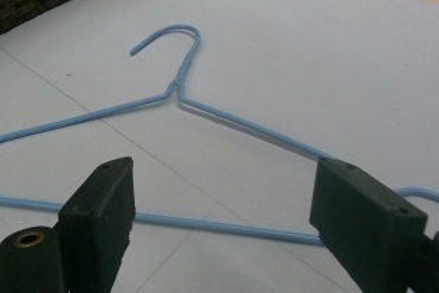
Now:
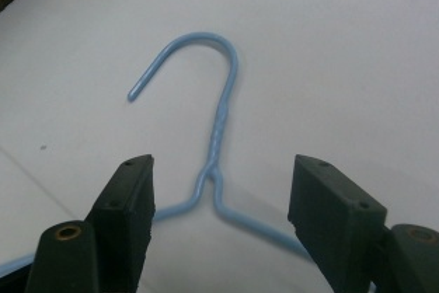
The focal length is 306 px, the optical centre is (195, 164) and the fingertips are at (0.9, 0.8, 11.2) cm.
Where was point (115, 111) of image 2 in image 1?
[120, 59]
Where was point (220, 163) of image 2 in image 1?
[184, 81]
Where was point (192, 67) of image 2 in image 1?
[173, 43]
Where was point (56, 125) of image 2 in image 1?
[79, 64]
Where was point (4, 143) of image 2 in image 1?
[40, 72]
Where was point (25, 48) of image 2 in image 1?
[63, 28]
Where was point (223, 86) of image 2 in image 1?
[191, 48]
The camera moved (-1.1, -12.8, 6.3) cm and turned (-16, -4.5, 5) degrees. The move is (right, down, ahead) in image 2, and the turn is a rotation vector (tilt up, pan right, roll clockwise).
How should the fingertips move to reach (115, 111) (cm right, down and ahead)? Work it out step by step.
In image 1: (120, 59)
Lens distortion: small
Without the rotation = (120, 59) rotated by (16, 4.5, -5) degrees = (122, -39)
Parallax in y = -39 − 111 = -150 px
Pixels from centre = -39 − 164 = -203 px
Depth = (focal length × move down − pixels from centre × move ahead) / parallax = (306 × (-12.8) − (-203) × 6.3) / (-150) = (-3916.8 − (-1278.9)) / (-150) = -2637.9 / (-150) = 17.6 cm
Right of the camera = (x − centre x) × depth / focal length = (115 − 195) × 17.6 / 306 = -4.6 cm
Down from the camera = (y − centre y) × depth / focal length = (111 − 164) × 17.6 / 306 = -3.0 cm
From the fingertips = (right, down, depth) − fingertips = (-4.6, -3.0, 17.6) − (0.9, 0.8, 11.2) = (-5.5, -3.8, 6.4) cm
Between the fingers? no
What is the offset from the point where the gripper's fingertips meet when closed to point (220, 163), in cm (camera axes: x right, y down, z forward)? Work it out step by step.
In image 1: (184, 81)
Lens distortion: small
Without the rotation = (184, 81) rotated by (16, 4.5, -5) degrees = (196, -21)
Parallax in y = -21 − 163 = -184 px
Pixels from centre = -21 − 164 = -185 px
Depth = (focal length × move down − pixels from centre × move ahead) / parallax = (306 × (-12.8) − (-185) × 6.3) / (-184) = (-3916.8 − (-1165.5)) / (-184) = -2751.3 / (-184) = 15.0 cm
Right of the camera = (x − centre x) × depth / focal length = (220 − 195) × 15.0 / 306 = 1.2 cm
Down from the camera = (y − centre y) × depth / focal length = (163 − 164) × 15.0 / 306 = 0.0 cm
From the fingertips = (right, down, depth) − fingertips = (1.2, 0.0, 15.0) − (0.9, 0.8, 11.2) = (0.3, -0.8, 3.8) cm
Between the fingers? no
